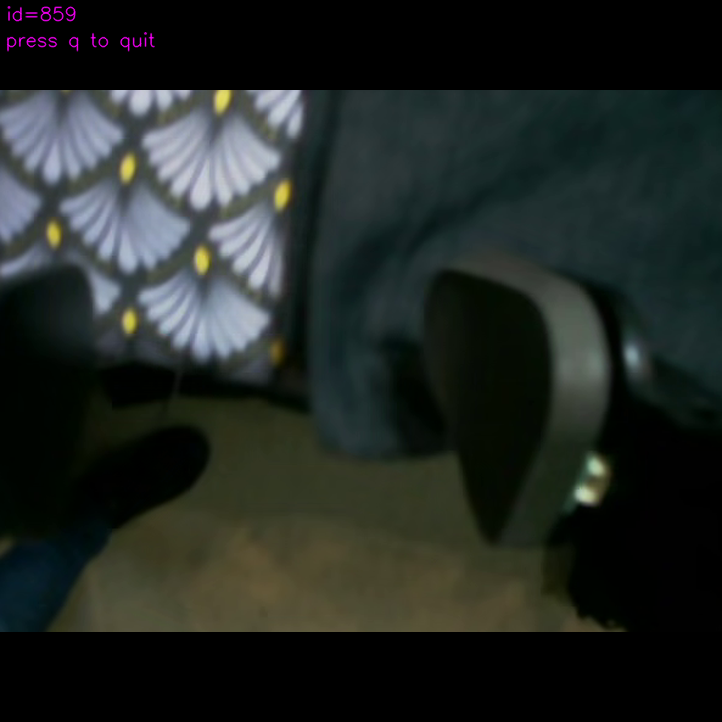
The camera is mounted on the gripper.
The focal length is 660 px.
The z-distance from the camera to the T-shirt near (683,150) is 14 cm.
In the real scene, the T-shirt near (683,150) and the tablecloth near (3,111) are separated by 15 cm, point to point.
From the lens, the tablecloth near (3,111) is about 15 cm away.
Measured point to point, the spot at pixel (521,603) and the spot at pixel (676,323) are 99 cm apart.
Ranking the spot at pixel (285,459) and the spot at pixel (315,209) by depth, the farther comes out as the spot at pixel (285,459).
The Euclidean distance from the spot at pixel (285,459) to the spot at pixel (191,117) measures 91 cm.
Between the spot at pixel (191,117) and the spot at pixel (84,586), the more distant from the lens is the spot at pixel (84,586).
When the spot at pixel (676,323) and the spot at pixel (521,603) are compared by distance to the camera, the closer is the spot at pixel (676,323).
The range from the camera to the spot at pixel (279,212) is 15 cm.
